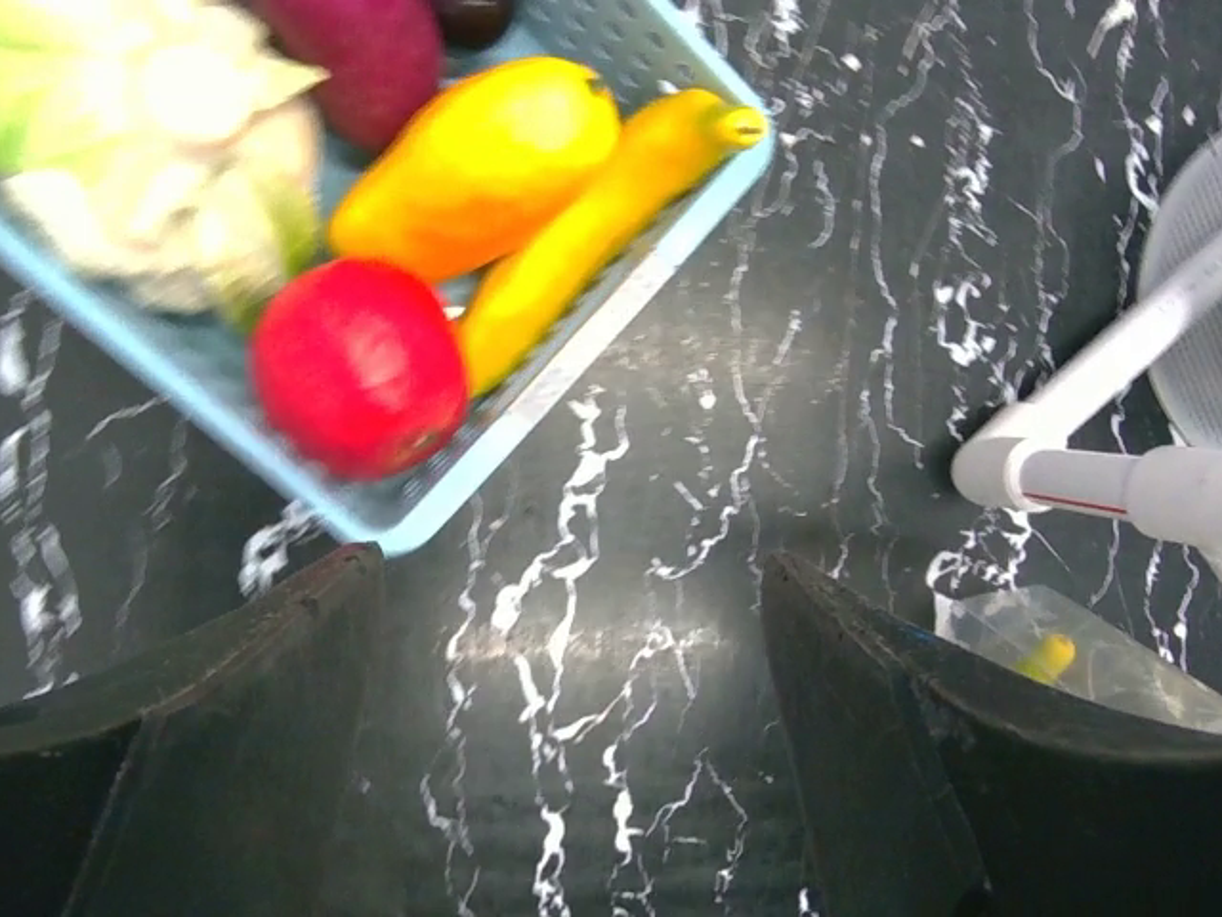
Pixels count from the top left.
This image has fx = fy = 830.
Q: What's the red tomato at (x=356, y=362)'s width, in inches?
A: Just about 2.8 inches.
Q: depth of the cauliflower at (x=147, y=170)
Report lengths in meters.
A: 0.251 meters or so.
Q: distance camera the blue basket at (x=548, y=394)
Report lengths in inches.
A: Roughly 11.2 inches.
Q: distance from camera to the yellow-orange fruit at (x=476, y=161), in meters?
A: Its depth is about 0.278 meters.
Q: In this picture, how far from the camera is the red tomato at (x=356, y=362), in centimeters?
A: 27.1 centimeters or so.
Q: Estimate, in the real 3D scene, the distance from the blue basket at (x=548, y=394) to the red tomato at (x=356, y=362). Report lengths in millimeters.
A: Around 65 millimeters.
